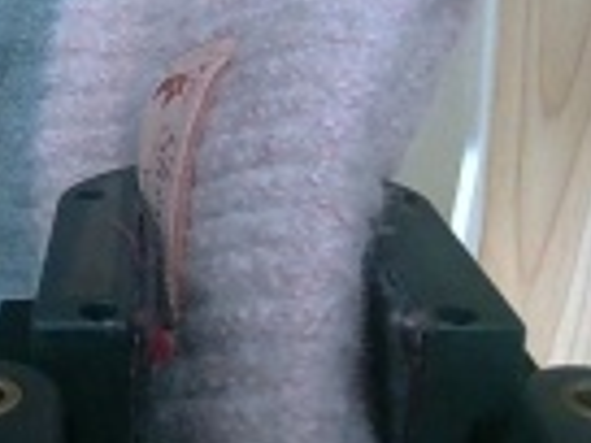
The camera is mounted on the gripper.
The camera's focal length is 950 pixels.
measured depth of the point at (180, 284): 94 mm
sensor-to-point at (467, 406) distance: 79 mm
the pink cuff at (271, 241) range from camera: 91 mm
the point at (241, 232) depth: 93 mm
